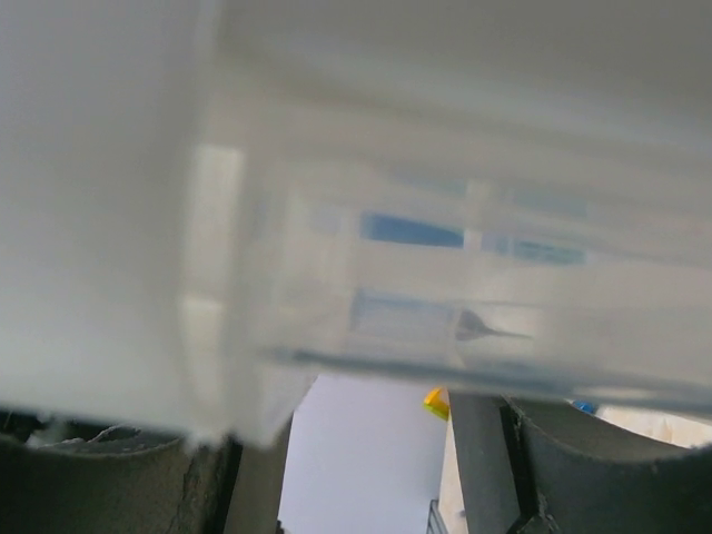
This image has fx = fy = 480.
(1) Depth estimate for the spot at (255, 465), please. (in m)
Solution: It's 0.095 m away.
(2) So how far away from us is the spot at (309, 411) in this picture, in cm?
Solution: 98.6 cm.
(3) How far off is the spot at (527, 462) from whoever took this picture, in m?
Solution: 0.067 m from the camera.
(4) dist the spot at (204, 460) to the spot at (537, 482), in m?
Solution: Approximately 0.046 m.
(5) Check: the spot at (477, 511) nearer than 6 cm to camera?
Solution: no
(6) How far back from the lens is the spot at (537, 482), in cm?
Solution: Around 6.3 cm.
